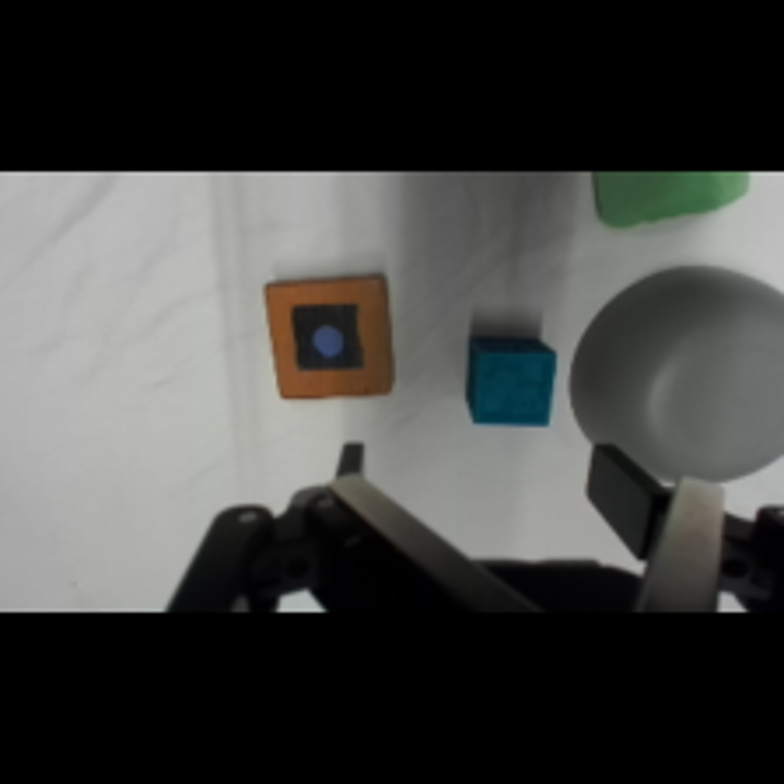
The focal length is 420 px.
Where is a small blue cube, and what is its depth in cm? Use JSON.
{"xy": [509, 383], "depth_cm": 30.2}
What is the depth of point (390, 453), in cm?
37.8
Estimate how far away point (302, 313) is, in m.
0.311
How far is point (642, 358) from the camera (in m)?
0.308
